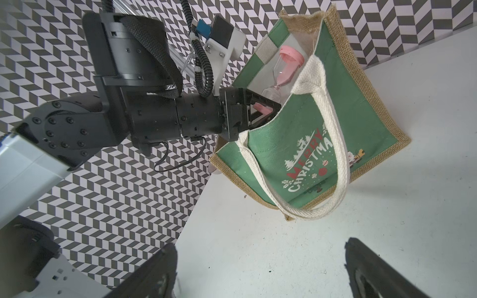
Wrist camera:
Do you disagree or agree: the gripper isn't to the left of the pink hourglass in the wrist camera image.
disagree
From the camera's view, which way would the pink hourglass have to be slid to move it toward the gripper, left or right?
left
